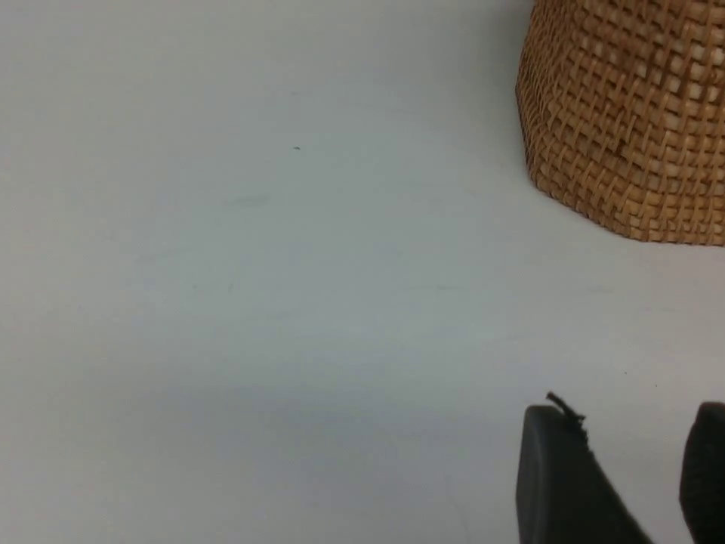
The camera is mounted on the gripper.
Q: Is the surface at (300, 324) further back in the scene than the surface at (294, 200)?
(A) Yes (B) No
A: B
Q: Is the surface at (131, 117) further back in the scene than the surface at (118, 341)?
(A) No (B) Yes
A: B
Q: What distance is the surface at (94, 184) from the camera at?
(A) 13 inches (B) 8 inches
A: A
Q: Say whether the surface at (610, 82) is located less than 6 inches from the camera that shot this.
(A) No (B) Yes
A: A
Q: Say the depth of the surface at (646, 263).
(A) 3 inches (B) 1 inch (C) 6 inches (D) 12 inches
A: D
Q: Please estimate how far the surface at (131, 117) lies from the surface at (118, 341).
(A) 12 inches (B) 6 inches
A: B
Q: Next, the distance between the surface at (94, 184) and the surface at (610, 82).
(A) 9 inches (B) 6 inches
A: A
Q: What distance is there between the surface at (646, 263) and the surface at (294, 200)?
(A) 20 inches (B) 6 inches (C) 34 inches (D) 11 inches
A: B
